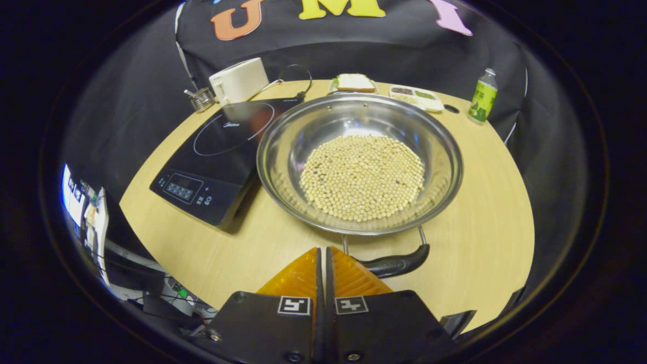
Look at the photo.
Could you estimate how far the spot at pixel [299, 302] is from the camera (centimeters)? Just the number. 6.4
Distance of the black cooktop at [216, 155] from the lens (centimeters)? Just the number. 25.4
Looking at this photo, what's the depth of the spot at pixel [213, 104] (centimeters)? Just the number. 55.7
